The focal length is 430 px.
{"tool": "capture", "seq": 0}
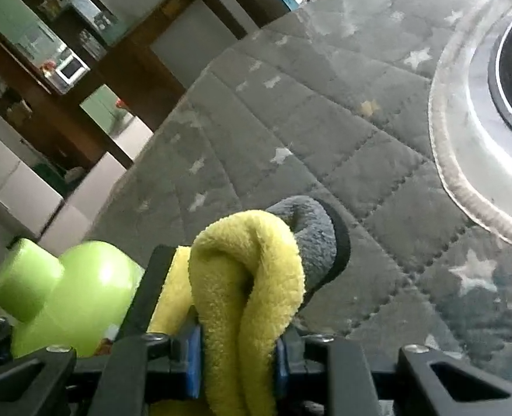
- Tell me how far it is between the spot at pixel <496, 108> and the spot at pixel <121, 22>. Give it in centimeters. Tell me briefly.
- About 281.3 cm apart.
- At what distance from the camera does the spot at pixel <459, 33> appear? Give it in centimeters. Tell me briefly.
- About 28.8 cm from the camera.
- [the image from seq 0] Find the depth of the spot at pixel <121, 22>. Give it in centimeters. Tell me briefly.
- The spot at pixel <121, 22> sits about 257.1 cm away.
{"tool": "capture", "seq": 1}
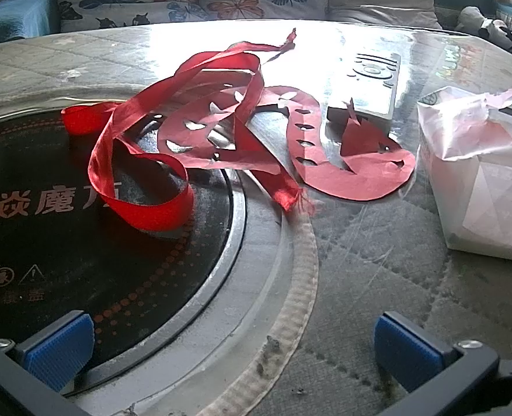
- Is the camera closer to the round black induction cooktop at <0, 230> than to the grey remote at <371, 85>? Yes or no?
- yes
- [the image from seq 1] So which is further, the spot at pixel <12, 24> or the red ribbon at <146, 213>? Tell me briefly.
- My answer is the spot at pixel <12, 24>.
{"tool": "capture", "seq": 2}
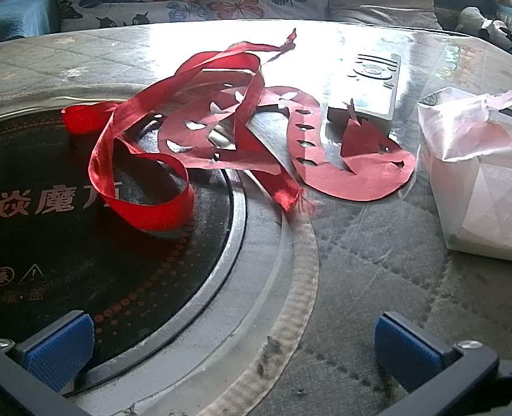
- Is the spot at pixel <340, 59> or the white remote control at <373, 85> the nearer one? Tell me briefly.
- I'd say the white remote control at <373, 85>.
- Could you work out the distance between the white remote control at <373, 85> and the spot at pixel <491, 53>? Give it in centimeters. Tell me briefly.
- About 35.8 cm, straight-line.
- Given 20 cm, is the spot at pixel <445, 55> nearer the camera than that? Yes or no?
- no
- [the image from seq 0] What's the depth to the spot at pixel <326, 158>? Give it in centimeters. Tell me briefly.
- Its depth is about 28.9 cm.
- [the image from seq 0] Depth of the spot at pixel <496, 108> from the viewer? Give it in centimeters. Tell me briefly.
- The depth is 21.8 cm.
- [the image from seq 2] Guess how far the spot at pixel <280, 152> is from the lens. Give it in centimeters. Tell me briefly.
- Maybe 24.6 cm.
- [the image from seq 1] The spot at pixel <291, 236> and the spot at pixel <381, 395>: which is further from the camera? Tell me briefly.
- The spot at pixel <291, 236> is further.
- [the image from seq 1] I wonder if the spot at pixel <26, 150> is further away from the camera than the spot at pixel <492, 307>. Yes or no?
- yes
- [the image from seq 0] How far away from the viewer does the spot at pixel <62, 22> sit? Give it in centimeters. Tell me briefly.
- It's roughly 285.0 cm from the lens.
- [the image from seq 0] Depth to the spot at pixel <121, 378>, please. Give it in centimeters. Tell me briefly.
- Maybe 7.5 cm.
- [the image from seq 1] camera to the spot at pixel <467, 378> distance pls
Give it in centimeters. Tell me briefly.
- 7.4 cm from the camera.
